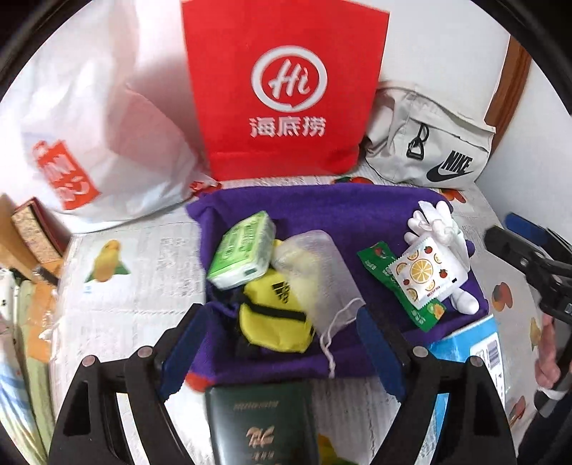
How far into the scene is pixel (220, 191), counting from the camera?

Around 25.0 cm.

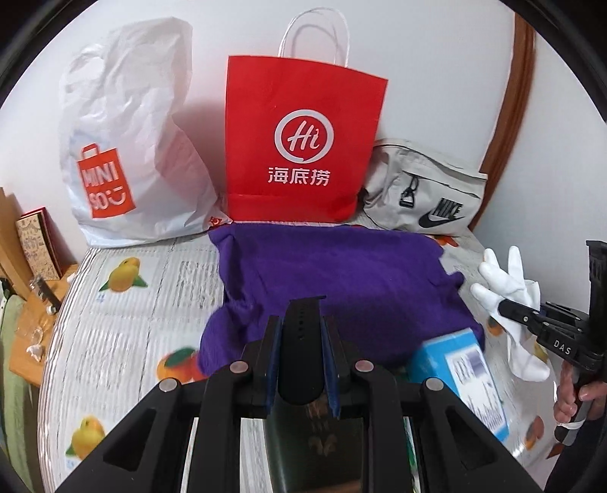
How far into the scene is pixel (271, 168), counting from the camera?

Around 33.1 cm.

